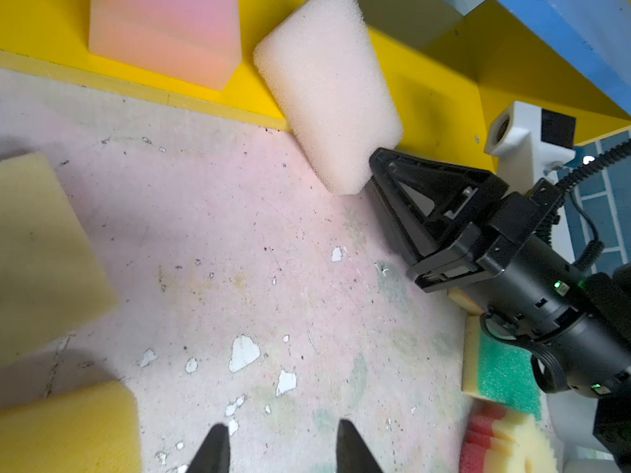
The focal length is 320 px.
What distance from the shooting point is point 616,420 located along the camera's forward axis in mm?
200

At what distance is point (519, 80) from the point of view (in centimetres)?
40.1

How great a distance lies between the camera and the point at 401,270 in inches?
11.64

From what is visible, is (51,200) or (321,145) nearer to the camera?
(51,200)

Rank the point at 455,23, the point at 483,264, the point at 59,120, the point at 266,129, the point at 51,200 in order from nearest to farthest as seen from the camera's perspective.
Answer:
the point at 51,200, the point at 59,120, the point at 483,264, the point at 266,129, the point at 455,23

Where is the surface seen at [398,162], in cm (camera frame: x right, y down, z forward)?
(5.4, -4.6, 23.1)

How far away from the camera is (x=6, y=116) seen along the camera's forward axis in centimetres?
13.6

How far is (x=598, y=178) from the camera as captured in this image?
0.634 m

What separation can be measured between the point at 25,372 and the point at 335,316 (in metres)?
0.179

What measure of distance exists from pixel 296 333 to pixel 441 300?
0.573 ft

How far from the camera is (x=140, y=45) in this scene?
15.3cm

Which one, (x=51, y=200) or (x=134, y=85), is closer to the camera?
(x=51, y=200)

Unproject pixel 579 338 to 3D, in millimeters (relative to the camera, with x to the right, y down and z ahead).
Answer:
(143, 53, 194)

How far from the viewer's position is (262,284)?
0.671ft

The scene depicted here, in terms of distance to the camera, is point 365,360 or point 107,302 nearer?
point 107,302

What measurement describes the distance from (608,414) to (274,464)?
0.196m

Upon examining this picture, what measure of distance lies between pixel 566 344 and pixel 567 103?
280 millimetres

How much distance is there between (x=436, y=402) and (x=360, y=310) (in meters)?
0.116

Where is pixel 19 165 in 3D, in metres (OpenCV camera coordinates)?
(-0.120, -0.027, 0.119)

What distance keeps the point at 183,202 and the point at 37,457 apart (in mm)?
122

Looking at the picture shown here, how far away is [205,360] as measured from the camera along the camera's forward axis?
173 millimetres

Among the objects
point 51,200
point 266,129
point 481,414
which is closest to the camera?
point 51,200

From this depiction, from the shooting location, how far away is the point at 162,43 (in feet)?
0.505
